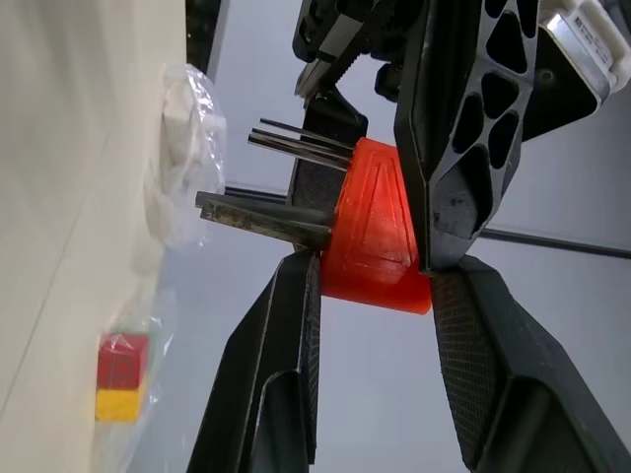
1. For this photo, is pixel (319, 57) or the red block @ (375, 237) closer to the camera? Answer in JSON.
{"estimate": "red block @ (375, 237)"}
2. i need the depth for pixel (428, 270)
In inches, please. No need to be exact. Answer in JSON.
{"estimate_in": 3}
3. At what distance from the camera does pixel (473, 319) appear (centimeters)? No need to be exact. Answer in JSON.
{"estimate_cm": 7}
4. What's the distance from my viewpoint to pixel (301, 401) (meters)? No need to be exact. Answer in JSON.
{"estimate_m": 0.06}
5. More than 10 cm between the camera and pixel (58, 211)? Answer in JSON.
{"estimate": true}
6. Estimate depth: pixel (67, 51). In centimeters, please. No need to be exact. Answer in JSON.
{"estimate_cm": 22}
